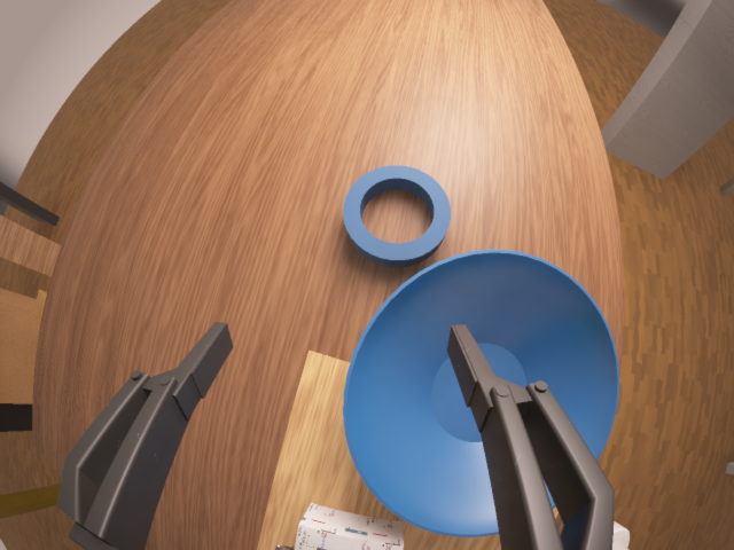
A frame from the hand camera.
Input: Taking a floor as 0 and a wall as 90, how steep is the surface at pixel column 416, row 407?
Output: 33 degrees.
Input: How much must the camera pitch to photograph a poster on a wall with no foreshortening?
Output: 74 degrees.
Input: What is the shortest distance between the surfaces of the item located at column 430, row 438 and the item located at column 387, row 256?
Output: 42 mm.
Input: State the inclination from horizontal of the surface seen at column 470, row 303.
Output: 37 degrees.
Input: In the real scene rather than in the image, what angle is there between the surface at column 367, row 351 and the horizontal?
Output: 55 degrees.
